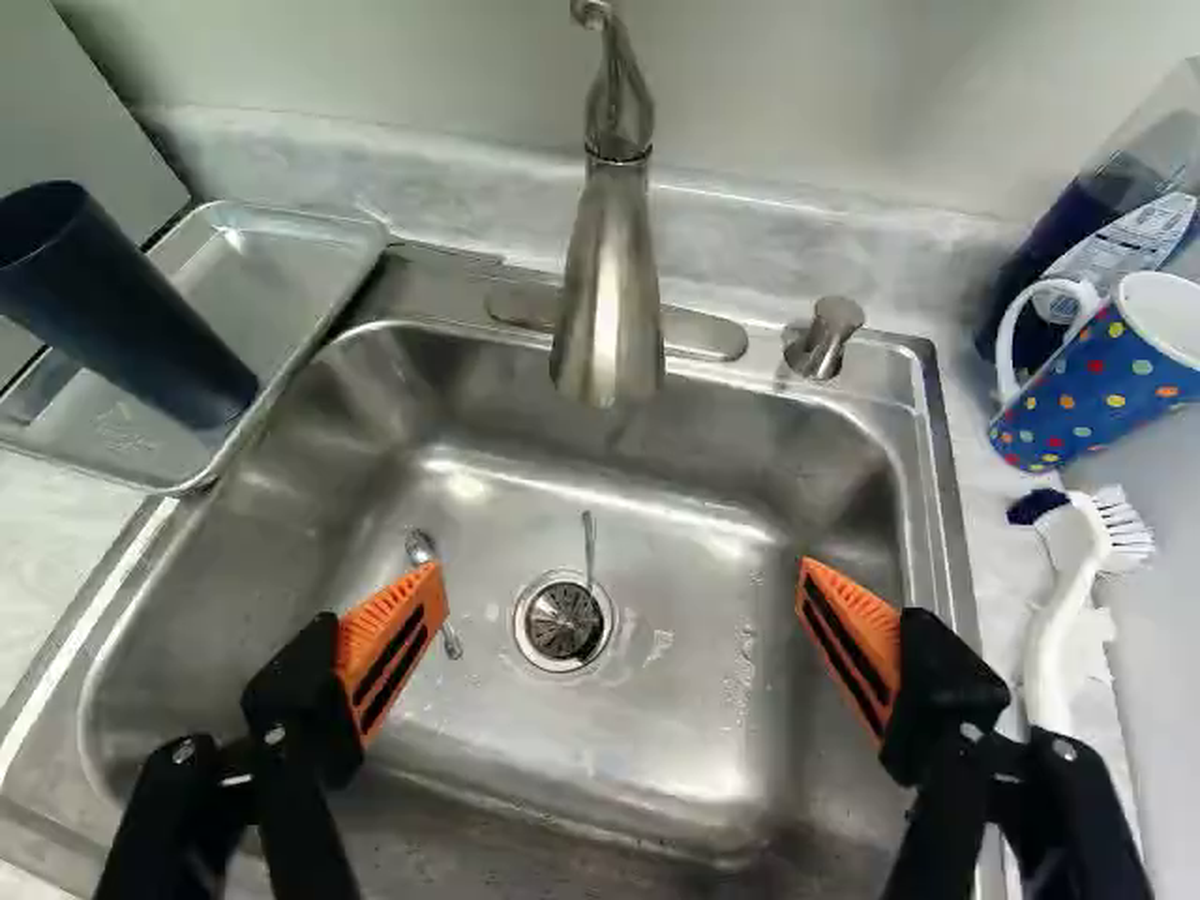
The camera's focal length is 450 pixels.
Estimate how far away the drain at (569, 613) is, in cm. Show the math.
True size ≈ 10.9 cm
Endpoints: (527, 656), (598, 586)
Size in the image = √((598 − 527)² + (656 − 586)²) = 100 px
Depth = focal length × true size ÷ size in the image = 450 × 10.9 ÷ 100 = 49.0 cm
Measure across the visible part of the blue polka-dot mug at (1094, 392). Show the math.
True size ≈ 11.5 cm
Endpoints: (1094, 289), (1094, 452)
Size in the image = 452 − 289 = 163 px
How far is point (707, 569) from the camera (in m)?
0.536
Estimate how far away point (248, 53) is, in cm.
39.4
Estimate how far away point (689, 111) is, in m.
0.367
